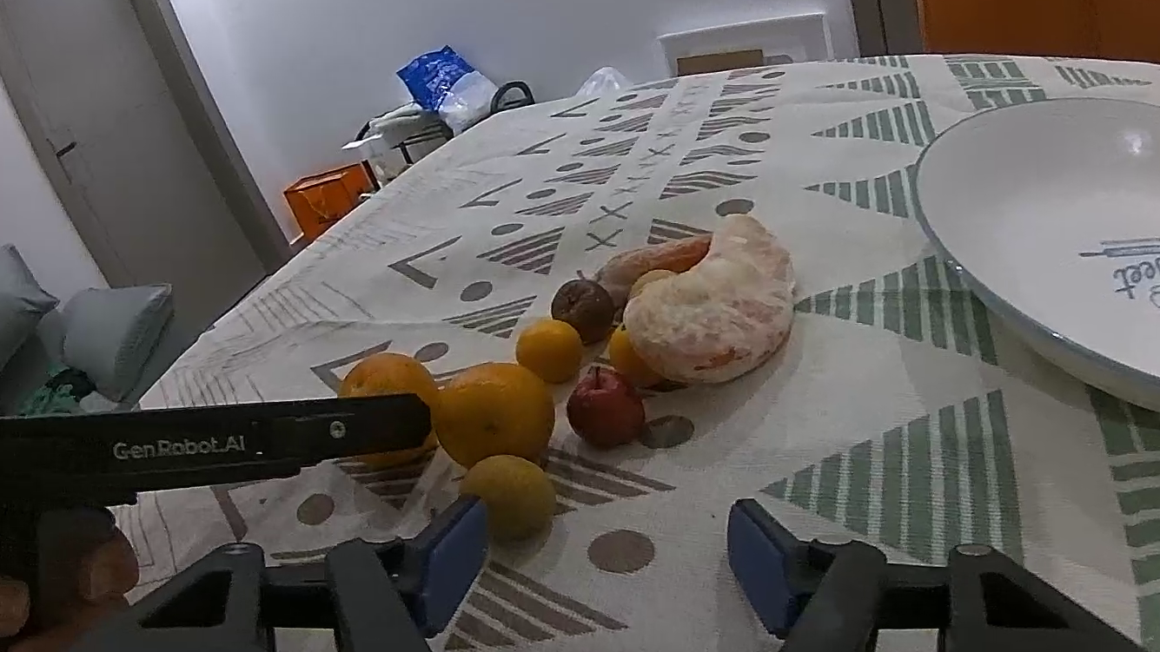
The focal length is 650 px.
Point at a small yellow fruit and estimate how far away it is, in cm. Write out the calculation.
Pixel: (517, 491)
Endpoints: (485, 458), (538, 533)
Span in pixels = sqrt((538 - 485)^2 + (533 - 458)^2) = 92 px
Real span ≈ 2.7 cm
Depth = focal length * real span / span in pixels = 650 * 2.7 / 92 = 19.1 cm
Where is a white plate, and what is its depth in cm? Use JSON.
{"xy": [1120, 233], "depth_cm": 19.8}
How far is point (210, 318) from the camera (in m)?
2.38
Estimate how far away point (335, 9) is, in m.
1.91
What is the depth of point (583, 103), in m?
0.54
